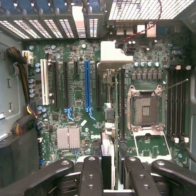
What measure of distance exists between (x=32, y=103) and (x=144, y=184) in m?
0.272

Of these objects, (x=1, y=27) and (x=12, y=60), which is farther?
(x=12, y=60)

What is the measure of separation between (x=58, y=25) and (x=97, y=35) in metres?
0.082

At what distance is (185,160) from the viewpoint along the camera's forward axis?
33.6 cm

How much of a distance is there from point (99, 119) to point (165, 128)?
138mm

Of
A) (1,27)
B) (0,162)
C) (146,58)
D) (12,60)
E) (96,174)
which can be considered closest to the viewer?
(96,174)

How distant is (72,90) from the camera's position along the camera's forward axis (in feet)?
1.040

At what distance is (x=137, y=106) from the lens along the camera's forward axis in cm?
32.1

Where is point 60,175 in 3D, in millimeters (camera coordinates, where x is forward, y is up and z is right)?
(93, -45, -22)

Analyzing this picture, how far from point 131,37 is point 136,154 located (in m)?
0.233

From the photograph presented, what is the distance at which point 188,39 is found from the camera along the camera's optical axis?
317 mm

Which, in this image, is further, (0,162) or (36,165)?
(36,165)

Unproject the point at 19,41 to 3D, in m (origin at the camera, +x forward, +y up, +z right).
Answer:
(0.294, 0.104, -0.144)

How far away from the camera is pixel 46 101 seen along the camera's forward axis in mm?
303

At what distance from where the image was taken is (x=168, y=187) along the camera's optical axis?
97 mm

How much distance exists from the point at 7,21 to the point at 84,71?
146 mm

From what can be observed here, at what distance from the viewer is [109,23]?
28.2 cm

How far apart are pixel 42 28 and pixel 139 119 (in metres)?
0.239

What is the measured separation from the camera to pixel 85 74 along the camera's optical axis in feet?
1.000

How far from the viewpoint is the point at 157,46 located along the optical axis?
31.6 centimetres

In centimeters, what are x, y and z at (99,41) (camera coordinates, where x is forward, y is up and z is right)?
(31.2, 11.0, 0.4)

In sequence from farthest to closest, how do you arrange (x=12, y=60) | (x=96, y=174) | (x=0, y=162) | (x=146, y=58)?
(x=146, y=58)
(x=12, y=60)
(x=0, y=162)
(x=96, y=174)

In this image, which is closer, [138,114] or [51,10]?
[51,10]
